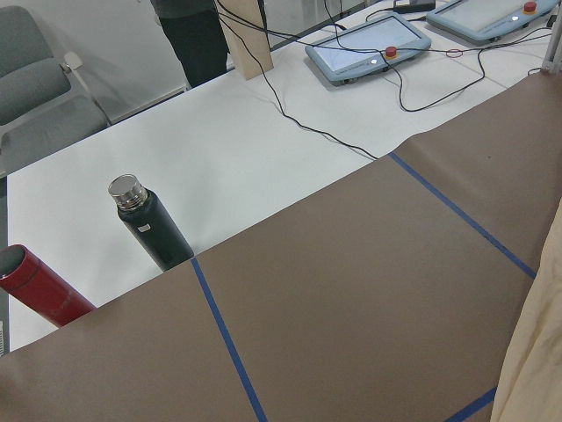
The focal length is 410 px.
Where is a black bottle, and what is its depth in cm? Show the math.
Pixel: (141, 210)
Edge pixels: (131, 232), (165, 210)
Apparent size = √((165 − 131)² + (232 − 210)²) = 40 px
Real size ≈ 6.5 cm
Distance = focal length × real size ÷ apparent size = 410 × 6.5 ÷ 40 = 66.6 cm
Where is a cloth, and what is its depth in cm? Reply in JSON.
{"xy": [529, 387], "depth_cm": 45.9}
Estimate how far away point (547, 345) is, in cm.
48.2
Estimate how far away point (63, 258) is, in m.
0.893
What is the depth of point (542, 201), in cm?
61.7
